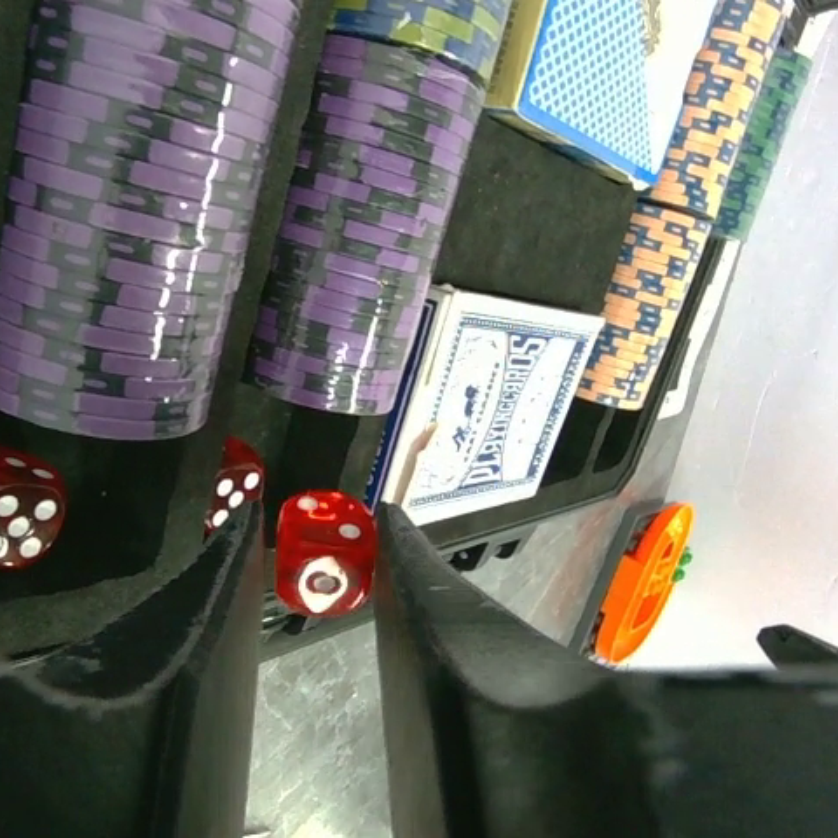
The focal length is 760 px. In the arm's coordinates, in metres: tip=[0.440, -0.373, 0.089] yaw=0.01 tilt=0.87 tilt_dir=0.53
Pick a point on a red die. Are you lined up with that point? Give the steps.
Red die: pixel (9, 480)
Where the gripper would land if it went straight down: (318, 516)
Offset right in the picture ~ -0.046 m
Offset up in the picture ~ 0.016 m
Picture right, in the arm's axes = (cos(yaw), sin(yaw)) = (cos(0.01), sin(0.01)) = (1.000, 0.010)
Picture up, in the arm's axes = (-sin(yaw), cos(yaw)) = (-0.010, 1.000)
Move = offset right * picture right + offset up * picture up = -0.046 * (1.000, 0.010) + 0.016 * (-0.010, 1.000) = (-0.046, 0.016) m
Target = tip + move = (0.440, -0.373) + (-0.046, 0.016) = (0.394, -0.357) m
Distance to move = sqrt((-0.046)**2 + 0.016**2) = 0.049 m
Lined up (within 0.02 m)? 0.049 >= 0.02, so no
